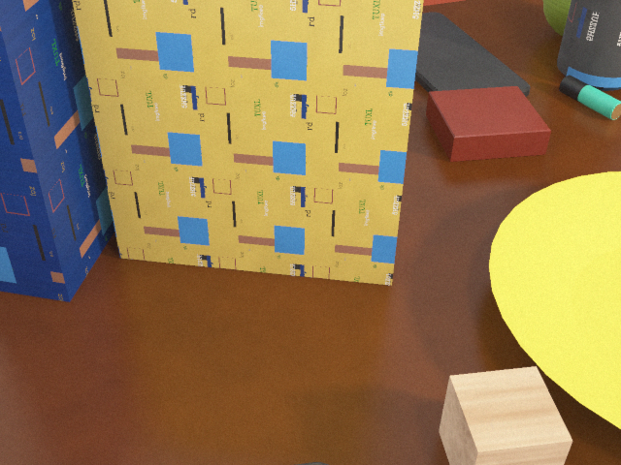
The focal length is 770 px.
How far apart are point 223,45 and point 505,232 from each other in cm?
18.6

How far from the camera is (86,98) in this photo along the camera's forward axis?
0.397 m

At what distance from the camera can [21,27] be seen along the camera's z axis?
0.328m

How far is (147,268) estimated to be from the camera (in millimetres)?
433

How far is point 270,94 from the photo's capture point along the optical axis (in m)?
0.359

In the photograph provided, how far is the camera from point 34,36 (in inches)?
13.34

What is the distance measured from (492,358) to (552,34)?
0.400 meters

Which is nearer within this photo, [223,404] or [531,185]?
[223,404]

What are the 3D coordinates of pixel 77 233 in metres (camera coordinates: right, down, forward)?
(-0.123, 0.001, 0.407)

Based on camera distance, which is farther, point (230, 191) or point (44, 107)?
point (230, 191)

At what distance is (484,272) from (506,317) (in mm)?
64

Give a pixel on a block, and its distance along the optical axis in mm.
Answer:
[503,420], 308 mm

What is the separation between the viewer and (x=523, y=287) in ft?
1.319

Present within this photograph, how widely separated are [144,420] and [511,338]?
0.613 ft

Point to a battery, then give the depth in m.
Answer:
(591, 97), 0.571 m

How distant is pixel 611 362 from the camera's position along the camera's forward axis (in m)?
0.378

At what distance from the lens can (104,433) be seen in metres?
0.346

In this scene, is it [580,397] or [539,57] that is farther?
[539,57]

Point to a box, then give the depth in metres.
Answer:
(486, 123), 0.521 metres

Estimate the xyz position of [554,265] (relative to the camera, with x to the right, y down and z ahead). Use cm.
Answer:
(13.5, 1.8, 42.7)
